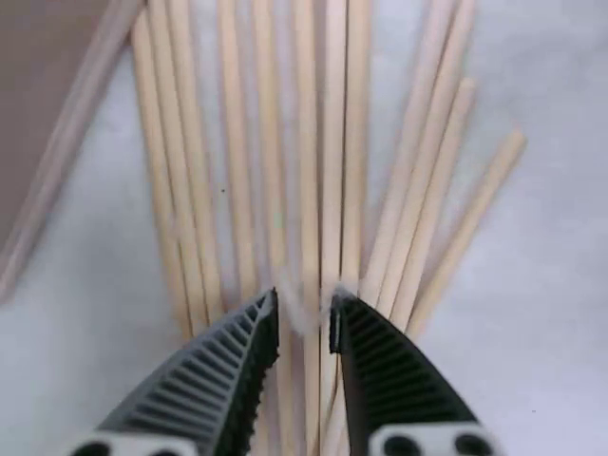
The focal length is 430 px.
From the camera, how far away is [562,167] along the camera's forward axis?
4.95 inches

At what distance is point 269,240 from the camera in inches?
5.34

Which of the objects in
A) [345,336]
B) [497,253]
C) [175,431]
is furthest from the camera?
[497,253]

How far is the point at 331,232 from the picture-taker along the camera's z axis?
133mm

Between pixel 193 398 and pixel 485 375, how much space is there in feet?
0.357

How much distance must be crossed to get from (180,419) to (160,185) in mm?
72

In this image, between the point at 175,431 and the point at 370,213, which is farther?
the point at 370,213

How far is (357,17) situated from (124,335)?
0.129 metres

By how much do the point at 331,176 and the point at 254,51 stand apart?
0.041 m

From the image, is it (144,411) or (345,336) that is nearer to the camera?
(144,411)

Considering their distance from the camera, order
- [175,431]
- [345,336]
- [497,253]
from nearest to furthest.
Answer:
[175,431]
[345,336]
[497,253]

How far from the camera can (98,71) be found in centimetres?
11.7

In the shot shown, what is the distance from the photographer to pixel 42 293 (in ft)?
0.496

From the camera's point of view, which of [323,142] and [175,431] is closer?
[175,431]

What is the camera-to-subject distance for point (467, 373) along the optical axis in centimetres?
15.1

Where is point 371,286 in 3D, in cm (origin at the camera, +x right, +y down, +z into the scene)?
(2.2, 1.9, 14.0)

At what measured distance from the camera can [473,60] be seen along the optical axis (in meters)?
0.118

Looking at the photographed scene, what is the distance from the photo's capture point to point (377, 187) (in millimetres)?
130

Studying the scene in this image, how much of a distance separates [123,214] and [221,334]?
59 millimetres

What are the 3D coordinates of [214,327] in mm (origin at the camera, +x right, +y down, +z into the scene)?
(-23, 25, 108)

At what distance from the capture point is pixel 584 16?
114 mm

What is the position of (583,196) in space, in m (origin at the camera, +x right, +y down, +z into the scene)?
(0.083, -0.010, 0.128)

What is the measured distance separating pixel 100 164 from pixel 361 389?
102mm
